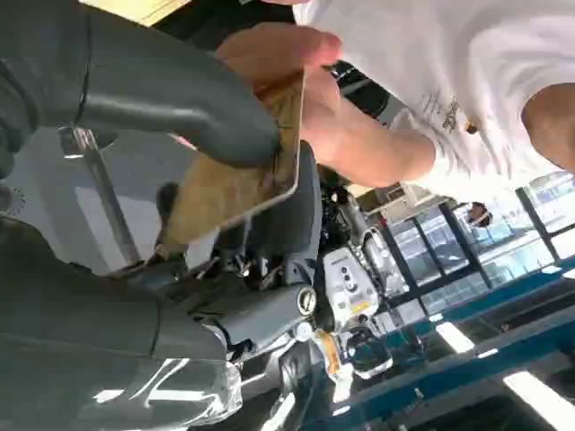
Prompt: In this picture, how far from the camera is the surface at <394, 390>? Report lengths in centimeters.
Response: 414.4 cm.

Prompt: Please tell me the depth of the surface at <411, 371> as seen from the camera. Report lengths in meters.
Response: 4.332 m.

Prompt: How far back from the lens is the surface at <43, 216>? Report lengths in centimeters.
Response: 125.4 cm.

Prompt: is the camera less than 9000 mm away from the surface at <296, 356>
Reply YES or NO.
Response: YES.

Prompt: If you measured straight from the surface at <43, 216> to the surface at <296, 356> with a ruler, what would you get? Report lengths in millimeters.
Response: 4860 mm.

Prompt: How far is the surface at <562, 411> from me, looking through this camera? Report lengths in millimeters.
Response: 2598 mm.

